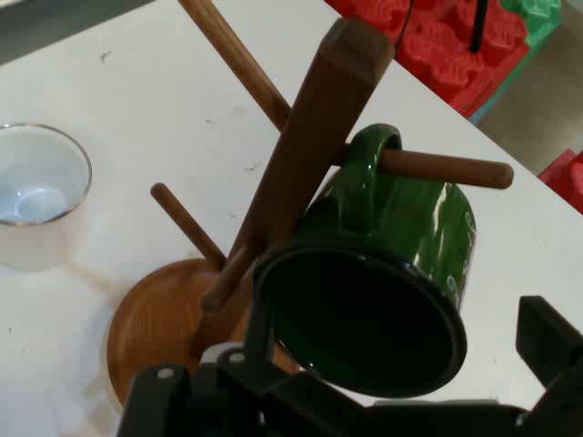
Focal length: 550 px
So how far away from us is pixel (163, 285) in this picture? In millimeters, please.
433 millimeters or so.

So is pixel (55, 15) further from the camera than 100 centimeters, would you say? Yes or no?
no

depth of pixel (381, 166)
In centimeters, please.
21.1 centimeters, roughly.

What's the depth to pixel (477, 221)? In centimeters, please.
It's roughly 60.3 centimeters from the lens.

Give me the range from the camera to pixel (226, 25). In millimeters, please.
It's roughly 209 millimeters from the lens.

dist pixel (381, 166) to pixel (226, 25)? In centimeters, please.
Just about 7.9 centimeters.

